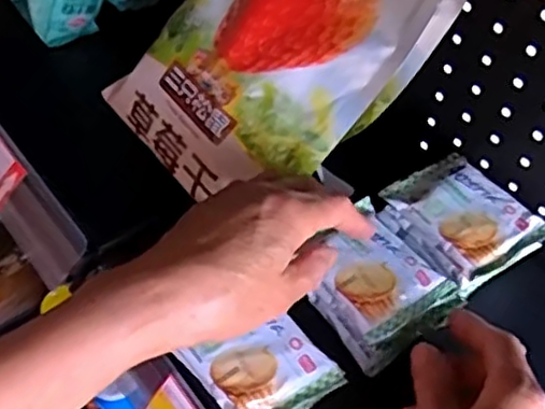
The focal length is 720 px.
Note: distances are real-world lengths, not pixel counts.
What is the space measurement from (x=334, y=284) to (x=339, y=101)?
11.6 cm

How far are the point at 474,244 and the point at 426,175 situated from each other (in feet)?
0.215

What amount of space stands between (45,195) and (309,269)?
0.788ft

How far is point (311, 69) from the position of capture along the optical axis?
1.513ft

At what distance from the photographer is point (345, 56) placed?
0.456m

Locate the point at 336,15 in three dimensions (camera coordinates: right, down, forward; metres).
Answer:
(0.041, -0.120, 0.463)

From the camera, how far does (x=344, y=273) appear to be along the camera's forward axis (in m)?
0.436

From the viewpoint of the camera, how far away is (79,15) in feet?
1.945

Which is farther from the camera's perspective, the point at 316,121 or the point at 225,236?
the point at 316,121

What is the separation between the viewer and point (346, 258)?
44.4cm

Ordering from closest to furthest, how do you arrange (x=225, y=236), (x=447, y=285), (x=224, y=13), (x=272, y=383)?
(x=225, y=236), (x=272, y=383), (x=447, y=285), (x=224, y=13)

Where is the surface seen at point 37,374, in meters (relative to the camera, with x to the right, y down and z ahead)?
(-0.099, 0.072, 0.302)

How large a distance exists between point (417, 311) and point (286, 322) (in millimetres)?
81

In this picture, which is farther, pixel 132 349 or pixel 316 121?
pixel 316 121

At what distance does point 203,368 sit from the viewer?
1.315ft

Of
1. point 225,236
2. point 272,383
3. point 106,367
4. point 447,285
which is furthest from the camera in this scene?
point 447,285

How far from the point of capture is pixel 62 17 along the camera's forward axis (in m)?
0.588

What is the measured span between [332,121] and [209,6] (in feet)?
0.411

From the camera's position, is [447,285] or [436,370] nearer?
[436,370]

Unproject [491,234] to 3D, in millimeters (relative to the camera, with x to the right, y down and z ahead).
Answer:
(138, 19, 462)

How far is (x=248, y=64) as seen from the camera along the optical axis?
1.564 feet

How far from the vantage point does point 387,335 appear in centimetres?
43.2

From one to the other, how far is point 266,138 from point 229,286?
0.158m
